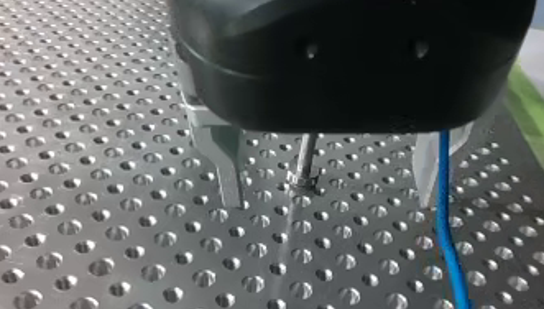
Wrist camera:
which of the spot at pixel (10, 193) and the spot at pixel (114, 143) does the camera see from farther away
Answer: spot at pixel (114, 143)
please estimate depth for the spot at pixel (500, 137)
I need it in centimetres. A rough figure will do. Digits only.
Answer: 34
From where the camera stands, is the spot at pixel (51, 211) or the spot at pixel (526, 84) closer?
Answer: spot at pixel (51, 211)
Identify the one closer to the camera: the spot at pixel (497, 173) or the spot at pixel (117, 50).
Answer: spot at pixel (497, 173)
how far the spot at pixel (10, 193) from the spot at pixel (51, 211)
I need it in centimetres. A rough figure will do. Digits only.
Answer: 2
